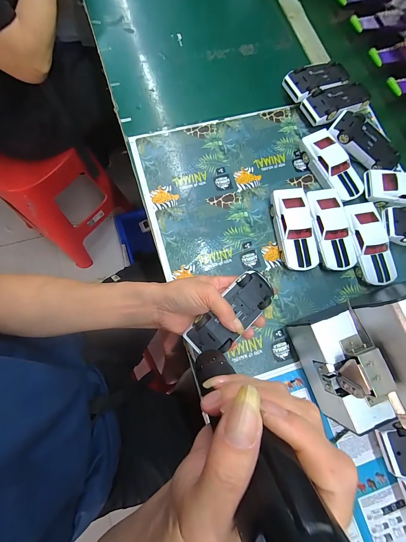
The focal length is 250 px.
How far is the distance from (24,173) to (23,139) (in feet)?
0.287

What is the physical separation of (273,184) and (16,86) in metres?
0.606

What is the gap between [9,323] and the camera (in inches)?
12.56

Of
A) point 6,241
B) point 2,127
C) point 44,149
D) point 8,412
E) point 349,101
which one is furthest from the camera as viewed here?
point 6,241

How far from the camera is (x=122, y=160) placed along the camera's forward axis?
1.022 meters

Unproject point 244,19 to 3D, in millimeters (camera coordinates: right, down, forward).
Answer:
(90, -547, 536)

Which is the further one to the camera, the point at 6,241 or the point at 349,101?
the point at 6,241

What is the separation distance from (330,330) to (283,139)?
0.340 metres

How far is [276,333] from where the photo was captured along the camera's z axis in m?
0.361

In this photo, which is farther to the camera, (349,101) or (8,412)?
(349,101)

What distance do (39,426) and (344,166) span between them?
22.05 inches

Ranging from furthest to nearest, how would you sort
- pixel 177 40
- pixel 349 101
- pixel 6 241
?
1. pixel 6 241
2. pixel 177 40
3. pixel 349 101

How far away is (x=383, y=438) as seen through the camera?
30.6cm

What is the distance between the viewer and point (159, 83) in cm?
46.3

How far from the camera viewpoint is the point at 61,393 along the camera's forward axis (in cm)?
34.1

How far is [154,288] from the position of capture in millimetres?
303

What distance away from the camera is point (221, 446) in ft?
0.365

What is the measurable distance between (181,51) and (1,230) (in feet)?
3.806

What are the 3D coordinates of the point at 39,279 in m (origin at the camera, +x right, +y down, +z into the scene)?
(-0.226, 0.011, 0.340)

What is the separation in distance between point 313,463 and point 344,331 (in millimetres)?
209

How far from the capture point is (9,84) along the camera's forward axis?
0.538 metres

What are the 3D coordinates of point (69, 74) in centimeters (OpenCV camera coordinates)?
(-36.3, -53.3, 67.2)

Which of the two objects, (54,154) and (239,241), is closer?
(239,241)
